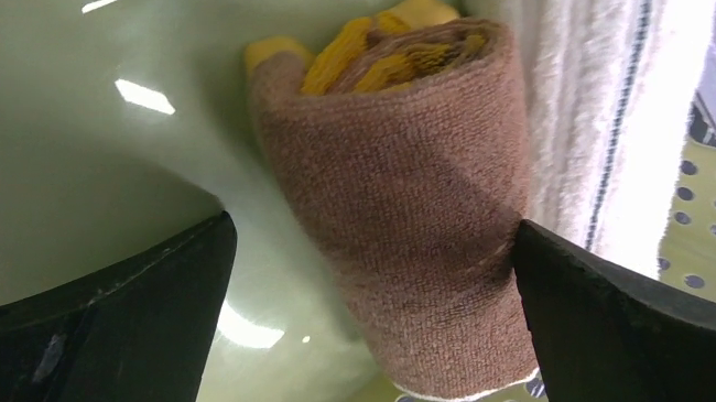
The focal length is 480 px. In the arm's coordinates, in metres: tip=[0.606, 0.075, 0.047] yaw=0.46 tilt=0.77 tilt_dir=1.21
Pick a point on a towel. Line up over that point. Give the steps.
Towel: pixel (392, 118)
Going straight down, the gripper lands at: (369, 222)
Error right in the image ≈ -0.014 m (as if seen from straight overhead; perspective puts the point's pixel right of the landing spot)
Error up in the image ≈ 0.044 m
Image right, in the arm's axes = (cos(yaw), sin(yaw)) = (cos(0.46), sin(0.46)) = (0.896, 0.444)
Image up, in the arm's axes = (-sin(yaw), cos(yaw)) = (-0.444, 0.896)
Move = error right × image right + error up × image up = -0.014 × (0.896, 0.444) + 0.044 × (-0.444, 0.896) = (-0.032, 0.033) m
New position = tip + move = (0.606, 0.075) + (-0.032, 0.033) = (0.574, 0.108) m
Length of the move = √((-0.032)² + 0.033²) = 0.046 m
Lined up before moving (within 0.02 m)? 0.046 ≥ 0.02, so no
